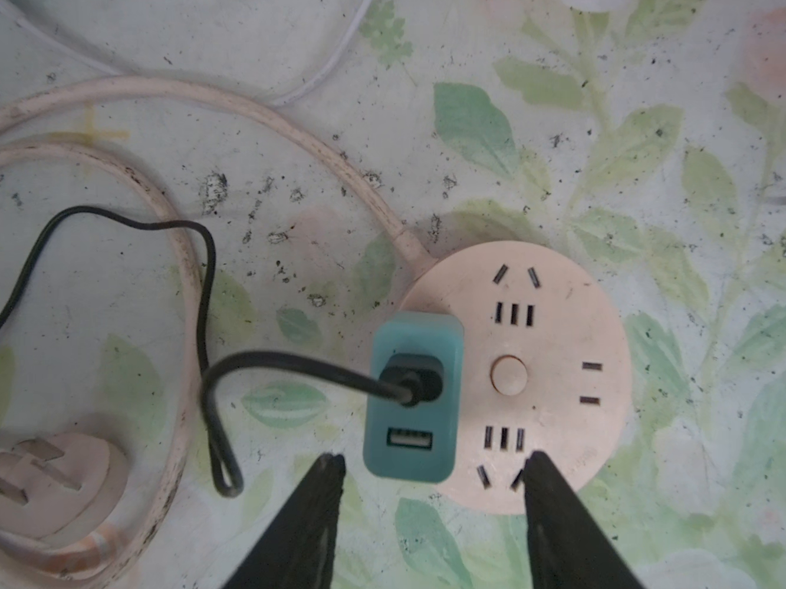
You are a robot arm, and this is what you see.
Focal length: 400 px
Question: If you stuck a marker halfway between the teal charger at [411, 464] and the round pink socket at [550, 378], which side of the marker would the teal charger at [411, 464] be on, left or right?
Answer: left

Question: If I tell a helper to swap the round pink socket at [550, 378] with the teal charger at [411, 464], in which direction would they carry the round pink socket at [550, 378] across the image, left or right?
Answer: left

